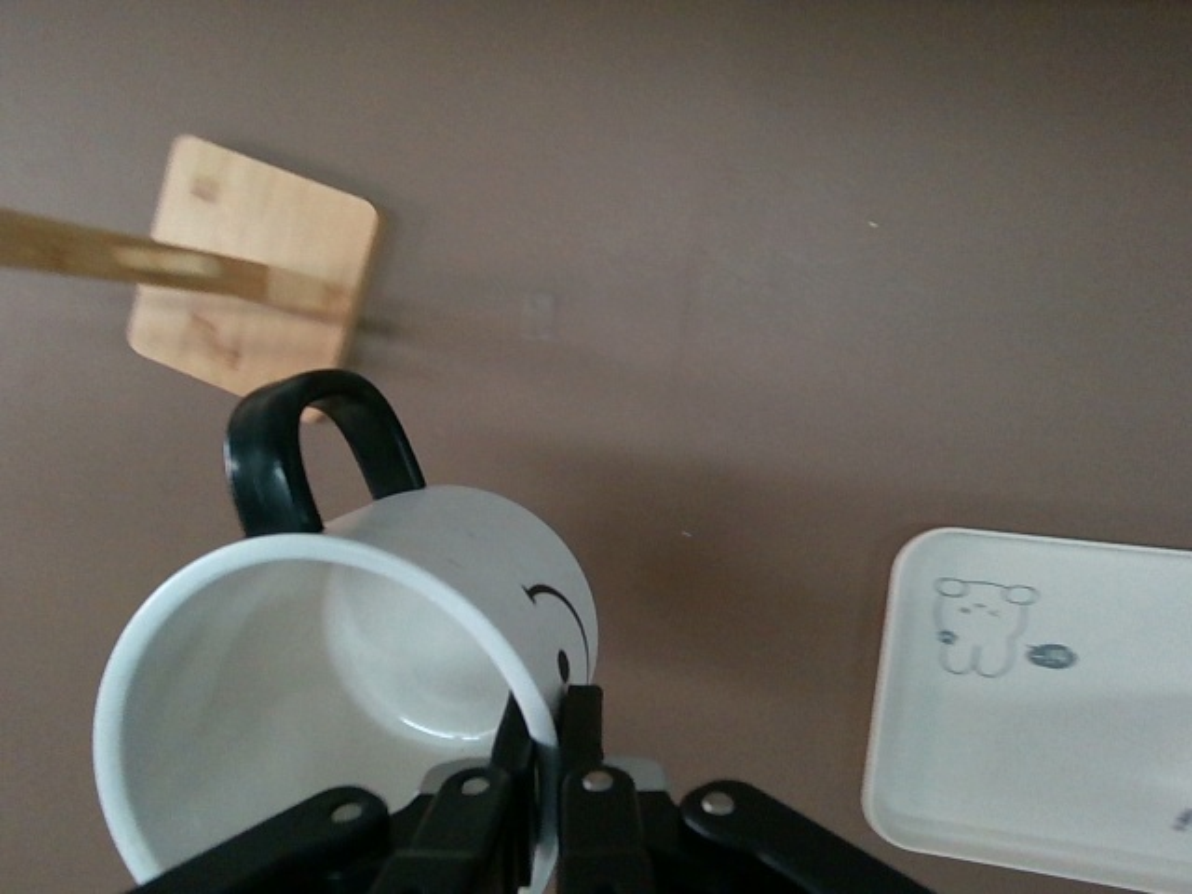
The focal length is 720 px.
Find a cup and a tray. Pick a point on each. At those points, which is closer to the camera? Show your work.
Cup: at (358, 650), depth: about 21.0 cm
Tray: at (1032, 727), depth: about 45.4 cm
Comparison: 21.0 < 45.4
Closer to the camera: cup
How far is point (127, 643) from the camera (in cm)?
14.4
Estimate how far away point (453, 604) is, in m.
0.130
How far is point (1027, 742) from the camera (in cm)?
45.5
